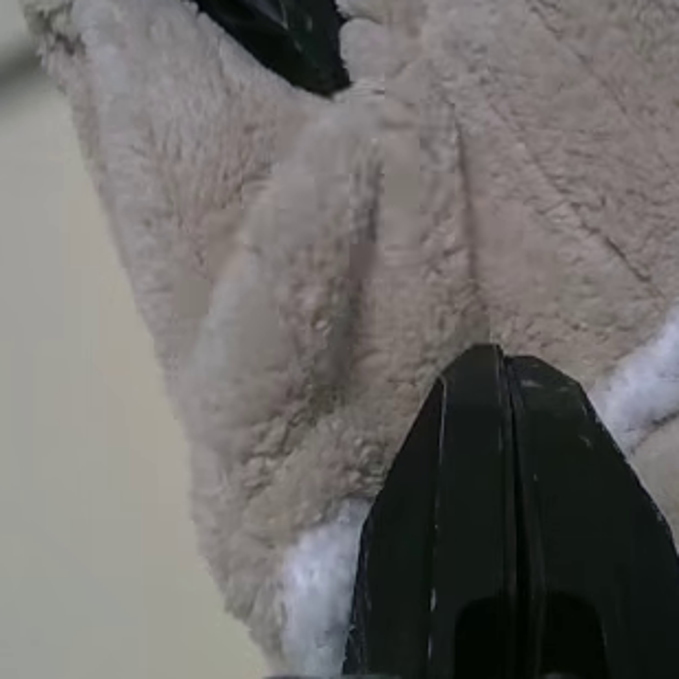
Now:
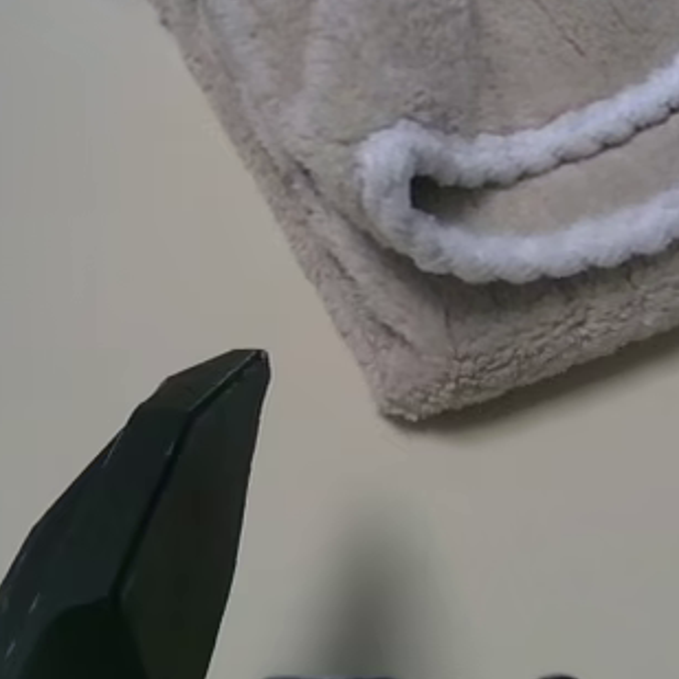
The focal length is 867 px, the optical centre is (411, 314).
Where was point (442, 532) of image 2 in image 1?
out of view
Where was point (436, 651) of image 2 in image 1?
out of view
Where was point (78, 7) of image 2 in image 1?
out of view
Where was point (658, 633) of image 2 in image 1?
out of view
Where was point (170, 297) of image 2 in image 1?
out of view
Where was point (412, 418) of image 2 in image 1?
out of view
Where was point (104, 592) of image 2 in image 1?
on the gripper
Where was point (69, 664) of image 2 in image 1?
on the gripper
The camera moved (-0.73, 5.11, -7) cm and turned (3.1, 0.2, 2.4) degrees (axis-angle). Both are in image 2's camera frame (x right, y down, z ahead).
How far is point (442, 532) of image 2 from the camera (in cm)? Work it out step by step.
Same point in image 1: out of view, so can't triangulate
Depth by eye ≈ 17.0 cm
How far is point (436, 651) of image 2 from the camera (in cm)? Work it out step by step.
Same point in image 1: out of view, so can't triangulate
Depth by eye ≈ 15.7 cm
